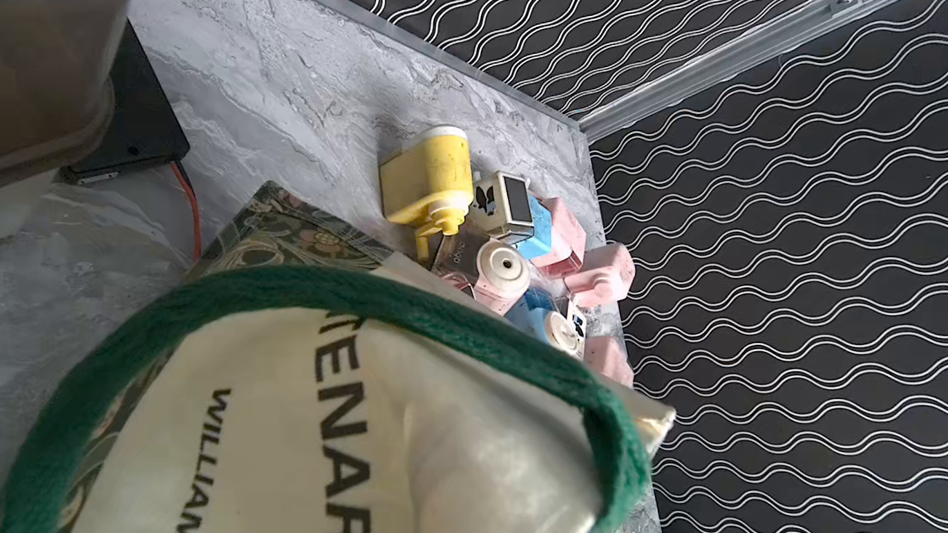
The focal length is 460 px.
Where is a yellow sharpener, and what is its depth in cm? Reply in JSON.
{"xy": [426, 183], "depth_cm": 40.7}
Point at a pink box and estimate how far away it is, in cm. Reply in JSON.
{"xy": [602, 284], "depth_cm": 63.5}
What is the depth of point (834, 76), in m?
0.643
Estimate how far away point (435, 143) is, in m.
0.405
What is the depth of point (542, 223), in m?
0.534
